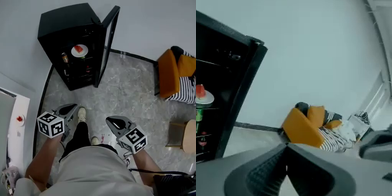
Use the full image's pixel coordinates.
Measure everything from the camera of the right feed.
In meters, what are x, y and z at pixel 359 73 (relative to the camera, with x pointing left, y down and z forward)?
(-1.388, -0.502, 2.081)

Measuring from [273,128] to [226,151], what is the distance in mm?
805

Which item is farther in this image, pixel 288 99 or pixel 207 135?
pixel 288 99

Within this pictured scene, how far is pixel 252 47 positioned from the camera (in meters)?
0.426

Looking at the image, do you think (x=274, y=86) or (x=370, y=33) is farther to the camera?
(x=370, y=33)

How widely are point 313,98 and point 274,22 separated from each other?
122.0 centimetres

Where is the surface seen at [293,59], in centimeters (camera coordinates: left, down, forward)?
(0.6, -46.0, 123.2)

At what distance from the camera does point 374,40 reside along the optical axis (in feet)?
6.060

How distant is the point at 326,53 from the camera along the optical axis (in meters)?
1.418

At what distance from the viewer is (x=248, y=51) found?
433mm

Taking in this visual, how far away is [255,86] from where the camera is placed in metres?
1.181

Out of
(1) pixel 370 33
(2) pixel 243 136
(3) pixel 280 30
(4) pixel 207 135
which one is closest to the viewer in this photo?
(4) pixel 207 135

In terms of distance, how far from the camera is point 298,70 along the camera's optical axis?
1.351 meters

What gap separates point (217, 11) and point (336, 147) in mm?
2185

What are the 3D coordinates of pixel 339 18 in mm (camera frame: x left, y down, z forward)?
(-637, -1085, 1219)

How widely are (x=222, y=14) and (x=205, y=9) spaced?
0.532 ft

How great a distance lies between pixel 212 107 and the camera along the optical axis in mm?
497

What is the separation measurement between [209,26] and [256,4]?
0.798 metres

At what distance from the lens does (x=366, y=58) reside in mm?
1972

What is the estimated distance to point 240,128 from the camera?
1.339 meters

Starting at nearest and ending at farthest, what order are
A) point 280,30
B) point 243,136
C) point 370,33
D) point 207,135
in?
point 207,135 → point 280,30 → point 243,136 → point 370,33

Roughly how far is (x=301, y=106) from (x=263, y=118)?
22.80 inches

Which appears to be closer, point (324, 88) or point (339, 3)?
point (339, 3)
